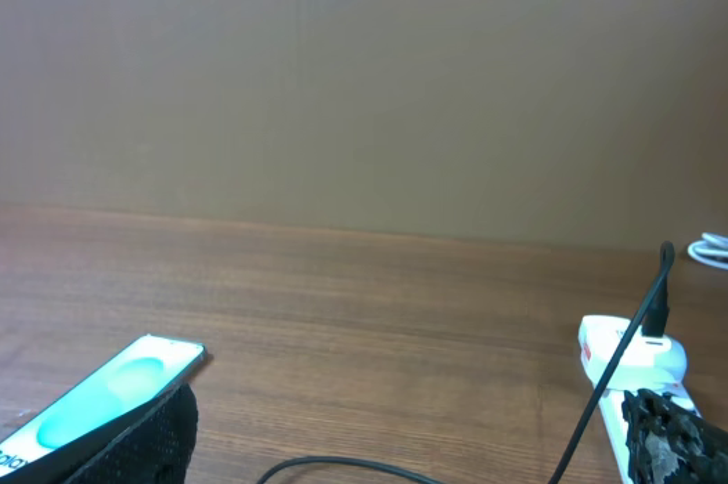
To line the gripper up with the phone seen at <158, 360>, it needs to move 21.3 centimeters left.
Counting only the direction the gripper points, the phone seen at <158, 360> is ahead of the jaw tips by 22.4 centimeters.
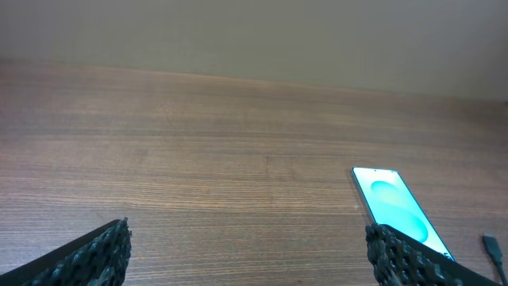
To line the gripper up with the phone seen at <394, 210>, it needs to move 17.0 centimeters right.
Counting only the direction the gripper points, the phone seen at <394, 210> is ahead of the jaw tips by 17.3 centimeters.
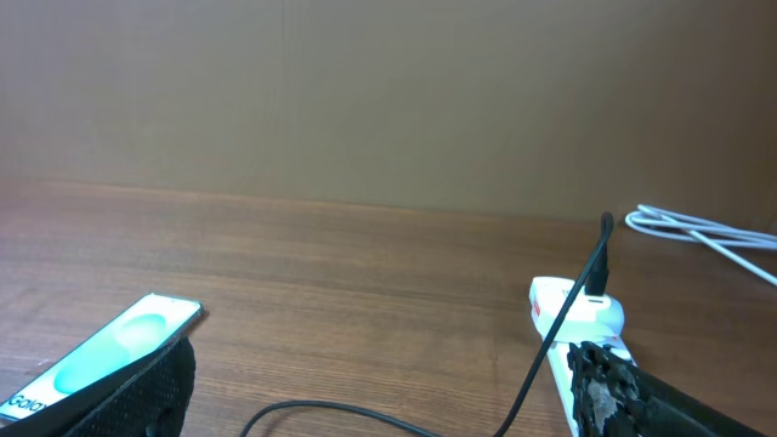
To line the gripper up with the phone seen at <154, 321>, it needs to move 21.5 centimeters left.
Counting only the direction the gripper points, the phone seen at <154, 321> is ahead of the jaw tips by 21.6 centimeters.
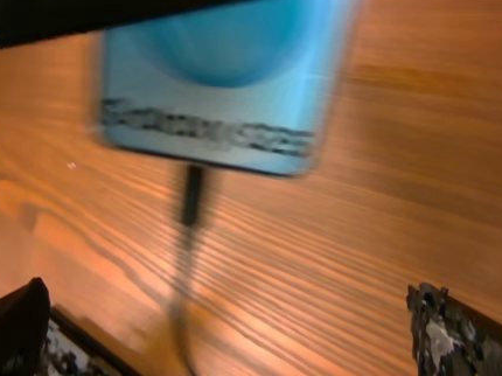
To line the gripper up with the phone seen at <220, 72>, it needs to move 0.3 centimeters left.
Counting only the direction the gripper points, the phone seen at <220, 72> is ahead of the jaw tips by 3.8 centimeters.
